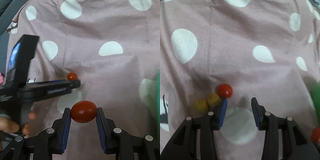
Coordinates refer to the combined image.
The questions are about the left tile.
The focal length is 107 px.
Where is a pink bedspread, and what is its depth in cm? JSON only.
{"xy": [110, 25], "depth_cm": 26.1}
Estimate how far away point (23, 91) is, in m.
0.12
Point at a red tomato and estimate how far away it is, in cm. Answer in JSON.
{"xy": [83, 111], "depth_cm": 11.1}
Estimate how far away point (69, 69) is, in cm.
30.9
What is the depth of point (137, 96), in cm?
15.1
